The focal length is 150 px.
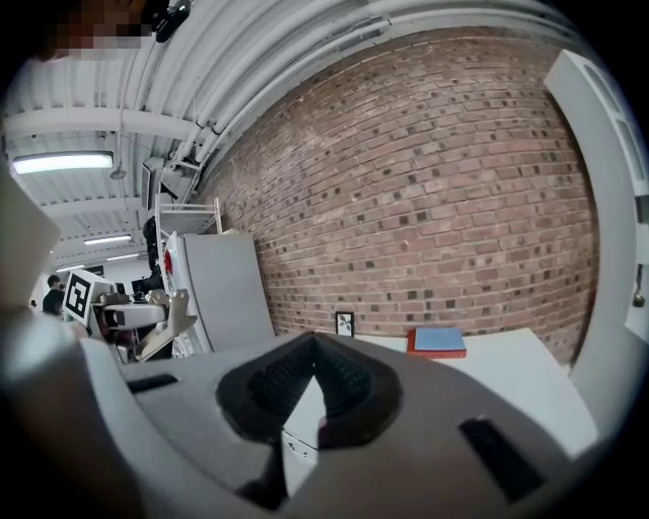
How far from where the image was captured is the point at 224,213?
140.2 centimetres

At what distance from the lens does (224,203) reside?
138.0cm

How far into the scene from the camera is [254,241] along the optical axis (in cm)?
119.1

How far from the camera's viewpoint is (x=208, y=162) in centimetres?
151.0

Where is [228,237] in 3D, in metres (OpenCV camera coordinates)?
(-0.593, -0.139, 0.920)

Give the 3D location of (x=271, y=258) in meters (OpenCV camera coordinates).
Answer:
(-0.356, 0.001, 1.111)

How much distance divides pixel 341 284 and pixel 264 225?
710 mm

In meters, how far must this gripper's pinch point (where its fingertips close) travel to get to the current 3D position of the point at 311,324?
0.974

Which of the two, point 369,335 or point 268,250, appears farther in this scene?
point 268,250

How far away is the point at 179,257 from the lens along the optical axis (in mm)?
644

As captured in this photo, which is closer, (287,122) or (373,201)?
(373,201)

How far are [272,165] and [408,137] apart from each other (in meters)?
0.870

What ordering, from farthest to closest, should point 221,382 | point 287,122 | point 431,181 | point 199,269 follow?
point 287,122 → point 199,269 → point 431,181 → point 221,382

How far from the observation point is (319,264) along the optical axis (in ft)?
2.930

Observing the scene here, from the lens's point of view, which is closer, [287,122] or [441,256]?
[441,256]

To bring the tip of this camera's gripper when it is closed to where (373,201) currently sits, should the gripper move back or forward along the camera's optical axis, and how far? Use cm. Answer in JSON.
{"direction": "forward", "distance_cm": 57.7}

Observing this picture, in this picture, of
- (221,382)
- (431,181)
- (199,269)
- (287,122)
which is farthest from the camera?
(287,122)

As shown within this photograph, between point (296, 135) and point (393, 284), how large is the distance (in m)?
1.068

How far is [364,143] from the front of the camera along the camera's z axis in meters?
0.648

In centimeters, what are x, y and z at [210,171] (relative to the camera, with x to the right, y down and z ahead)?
(-133.6, -107.2, 150.6)

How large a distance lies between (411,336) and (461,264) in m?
0.401

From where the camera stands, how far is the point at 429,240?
0.583 m

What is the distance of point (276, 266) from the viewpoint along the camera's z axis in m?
1.094

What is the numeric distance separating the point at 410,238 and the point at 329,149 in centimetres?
63.9

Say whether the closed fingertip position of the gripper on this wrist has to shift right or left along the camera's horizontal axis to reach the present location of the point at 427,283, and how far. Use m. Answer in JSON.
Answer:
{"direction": "right", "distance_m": 0.497}

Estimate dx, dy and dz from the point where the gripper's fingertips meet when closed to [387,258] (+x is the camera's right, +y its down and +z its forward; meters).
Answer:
(0.332, -0.053, 0.585)

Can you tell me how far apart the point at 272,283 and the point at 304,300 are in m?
0.314
